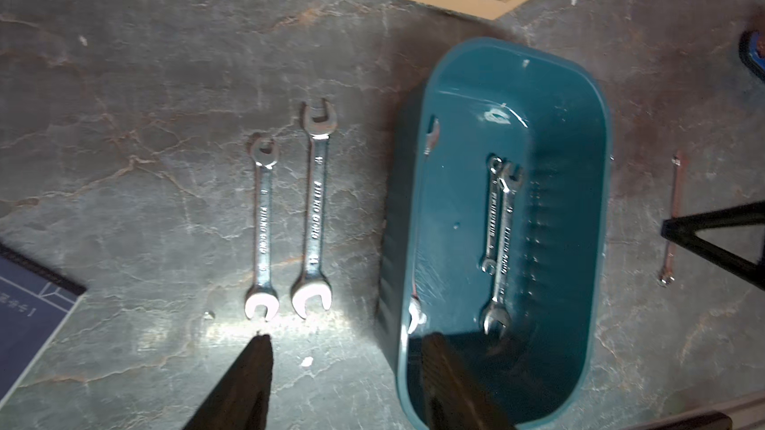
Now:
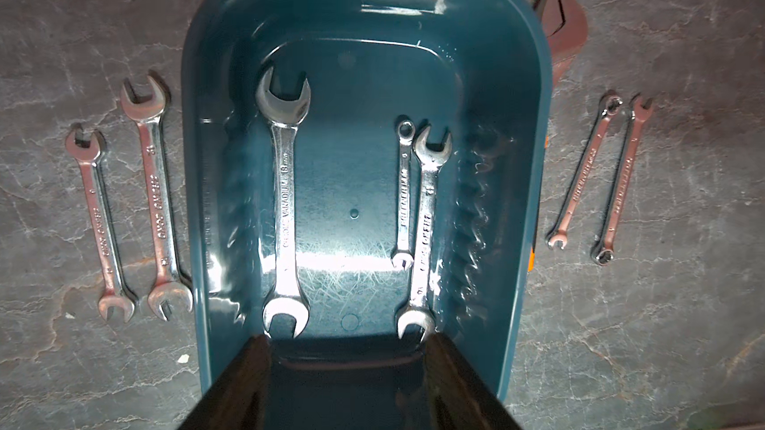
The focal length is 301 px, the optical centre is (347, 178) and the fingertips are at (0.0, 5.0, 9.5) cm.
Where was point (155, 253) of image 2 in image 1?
[304, 252]
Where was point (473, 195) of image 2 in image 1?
[541, 215]
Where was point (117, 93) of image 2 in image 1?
[297, 113]
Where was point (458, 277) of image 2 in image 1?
[531, 279]
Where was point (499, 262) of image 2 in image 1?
[576, 259]
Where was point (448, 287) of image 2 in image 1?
[521, 289]
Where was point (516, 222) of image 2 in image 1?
[590, 231]
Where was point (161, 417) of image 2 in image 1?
out of view
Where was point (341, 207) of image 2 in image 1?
[448, 220]
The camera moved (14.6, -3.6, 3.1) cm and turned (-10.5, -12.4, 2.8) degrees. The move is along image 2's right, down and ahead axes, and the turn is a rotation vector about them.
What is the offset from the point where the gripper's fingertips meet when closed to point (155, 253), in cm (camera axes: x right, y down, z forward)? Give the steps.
Same point in image 1: (304, 252)
Lens distortion: small
Without the rotation = (304, 252) rotated by (10.5, 12.4, -2.8) degrees = (372, 195)
Shift in x = 372 - 155 = 217 px
Pixels from centre = 372 - 347 = 25 px
Depth = (focal length * move right - pixels from centre * move ahead) / shift = (301 * 14.6 - 25 * 3.1) / 217 = (4394.6 - 77.5) / 217 = 4317.1 / 217 = 19.9 cm
Right of the camera: about -12.7 cm
Down from the camera: about 4.6 cm
From the fingertips = (right, down, depth) - fingertips = (-12.7, 4.6, 19.9) - (0.0, 5.0, 9.5) = (-12.7, -0.4, 10.4) cm
Between the fingers? no
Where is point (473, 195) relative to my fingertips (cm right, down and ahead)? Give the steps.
Same point in image 1: (541, 215)
Lens distortion: small
Without the rotation = (541, 215) rotated by (10.5, 12.4, -2.8) degrees = (650, 148)
Shift in x = 650 - 473 = 177 px
Pixels from centre = 650 - 347 = 303 px
Depth = (focal length * move right - pixels from centre * move ahead) / shift = (301 * 14.6 - 303 * 3.1) / 177 = (4394.6 - 939.3) / 177 = 3455.3 / 177 = 19.5 cm
Right of the camera = (x - centre x) * depth / focal length = (473 - 347) * 19.5 / 301 = 8.2 cm
Down from the camera = (y - centre y) * depth / focal length = (195 - 178) * 19.5 / 301 = 1.1 cm
From the fingertips = (right, down, depth) - fingertips = (8.2, 1.1, 19.5) - (0.0, 5.0, 9.5) = (8.2, -3.9, 10.0) cm
Between the fingers? no
